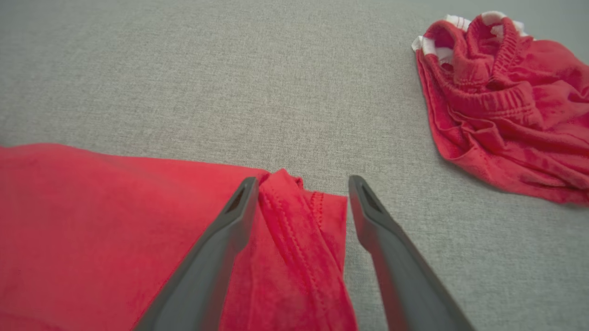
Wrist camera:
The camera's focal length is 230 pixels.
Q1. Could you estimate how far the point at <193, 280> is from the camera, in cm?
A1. 6.1 centimetres

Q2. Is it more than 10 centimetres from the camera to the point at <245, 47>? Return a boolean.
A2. True

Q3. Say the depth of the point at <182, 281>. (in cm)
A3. 6.0 centimetres

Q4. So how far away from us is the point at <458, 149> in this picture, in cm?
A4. 16.0 centimetres

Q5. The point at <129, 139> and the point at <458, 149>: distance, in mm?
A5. 227 millimetres

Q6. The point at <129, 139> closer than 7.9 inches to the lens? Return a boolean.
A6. True

